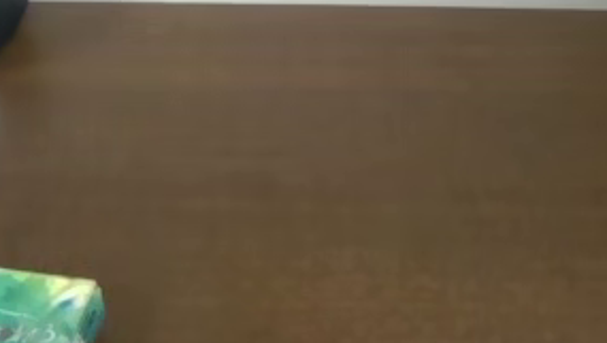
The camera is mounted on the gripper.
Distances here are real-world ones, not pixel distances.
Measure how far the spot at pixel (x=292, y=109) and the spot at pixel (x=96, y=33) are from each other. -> Just about 8.0 in.
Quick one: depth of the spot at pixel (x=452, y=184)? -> Maybe 16.1 in.
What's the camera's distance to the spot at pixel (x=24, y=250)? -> About 14.0 in.
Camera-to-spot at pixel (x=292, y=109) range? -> Estimated at 18.6 in.
